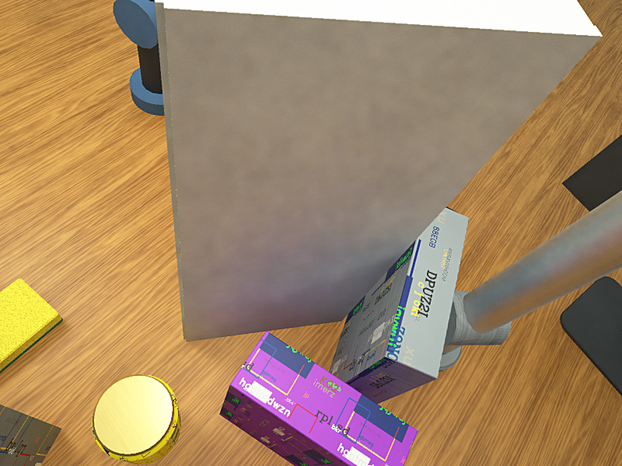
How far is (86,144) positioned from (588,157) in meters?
1.01

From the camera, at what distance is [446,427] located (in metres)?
0.65

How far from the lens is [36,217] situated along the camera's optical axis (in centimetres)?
66.8

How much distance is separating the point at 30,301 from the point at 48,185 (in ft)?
0.65

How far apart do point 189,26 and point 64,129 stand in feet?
2.17

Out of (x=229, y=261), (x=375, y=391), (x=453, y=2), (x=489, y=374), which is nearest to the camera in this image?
(x=453, y=2)

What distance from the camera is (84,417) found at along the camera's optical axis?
562mm

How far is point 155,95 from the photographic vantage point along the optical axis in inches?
30.56

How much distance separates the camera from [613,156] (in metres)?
0.66

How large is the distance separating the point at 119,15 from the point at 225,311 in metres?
0.45

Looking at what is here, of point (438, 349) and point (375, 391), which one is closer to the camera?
point (438, 349)

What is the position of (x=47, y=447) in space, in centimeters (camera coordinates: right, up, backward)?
(-30.5, -24.8, -52.7)

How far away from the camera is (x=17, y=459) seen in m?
0.46

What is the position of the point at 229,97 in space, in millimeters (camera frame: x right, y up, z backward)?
(-42, 70, -236)

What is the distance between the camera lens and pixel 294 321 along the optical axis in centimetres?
64.3

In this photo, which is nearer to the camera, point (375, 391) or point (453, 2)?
point (453, 2)

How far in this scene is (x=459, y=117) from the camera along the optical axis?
290mm
